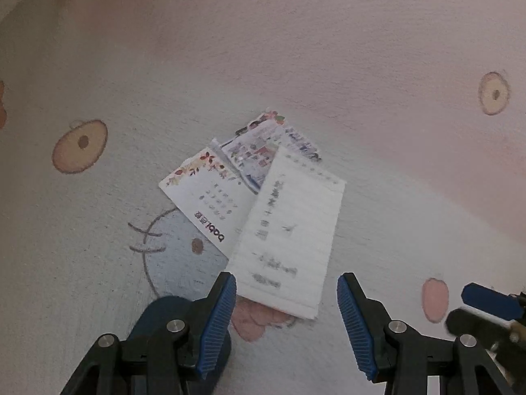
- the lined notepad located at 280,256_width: 6.8cm
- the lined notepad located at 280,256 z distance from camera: 17.3cm
